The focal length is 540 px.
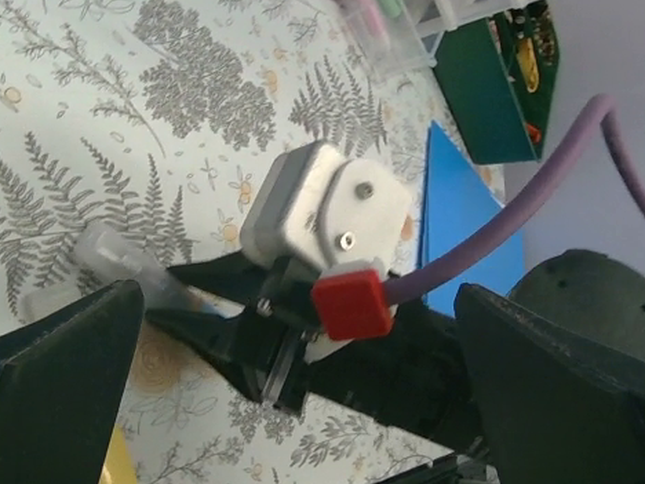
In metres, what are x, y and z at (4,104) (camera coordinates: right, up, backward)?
(-0.153, 0.066, -0.251)

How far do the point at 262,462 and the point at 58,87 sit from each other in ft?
0.884

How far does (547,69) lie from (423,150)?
1.169 ft

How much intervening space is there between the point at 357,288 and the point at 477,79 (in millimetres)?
559

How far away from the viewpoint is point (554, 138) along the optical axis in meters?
0.877

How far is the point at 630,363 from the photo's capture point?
9.3cm

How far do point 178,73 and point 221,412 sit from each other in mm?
219

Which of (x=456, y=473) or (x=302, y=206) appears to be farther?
(x=456, y=473)

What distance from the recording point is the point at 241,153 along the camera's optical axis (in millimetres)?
381

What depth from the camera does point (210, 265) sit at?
0.282m

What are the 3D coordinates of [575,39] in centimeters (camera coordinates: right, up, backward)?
(40.3, 32.3, -86.3)

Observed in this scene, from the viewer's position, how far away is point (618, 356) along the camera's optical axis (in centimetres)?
9.6

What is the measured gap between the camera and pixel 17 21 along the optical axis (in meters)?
0.258

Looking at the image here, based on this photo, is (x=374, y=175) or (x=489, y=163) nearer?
(x=374, y=175)

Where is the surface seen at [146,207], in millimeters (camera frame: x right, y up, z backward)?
(-103, 20, -312)

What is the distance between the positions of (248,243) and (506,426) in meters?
0.095

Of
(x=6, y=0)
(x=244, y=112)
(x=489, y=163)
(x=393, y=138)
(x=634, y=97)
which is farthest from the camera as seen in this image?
(x=634, y=97)

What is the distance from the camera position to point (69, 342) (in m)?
0.104

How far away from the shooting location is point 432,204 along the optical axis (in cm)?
61.5

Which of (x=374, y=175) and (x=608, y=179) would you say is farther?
(x=608, y=179)

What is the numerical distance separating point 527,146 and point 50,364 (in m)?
0.682

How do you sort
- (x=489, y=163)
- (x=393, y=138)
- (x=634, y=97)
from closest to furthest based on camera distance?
(x=393, y=138), (x=489, y=163), (x=634, y=97)

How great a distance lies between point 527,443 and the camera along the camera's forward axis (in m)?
0.106
